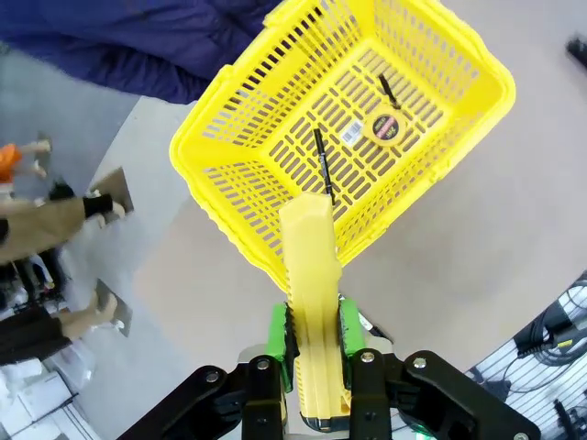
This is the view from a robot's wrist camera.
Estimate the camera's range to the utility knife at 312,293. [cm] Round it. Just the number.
14

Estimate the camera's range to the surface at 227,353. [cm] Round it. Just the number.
68

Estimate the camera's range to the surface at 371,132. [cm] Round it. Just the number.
48

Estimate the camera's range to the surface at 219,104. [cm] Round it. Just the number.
39

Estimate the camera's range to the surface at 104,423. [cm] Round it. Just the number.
253

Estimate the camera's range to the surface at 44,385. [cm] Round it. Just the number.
226

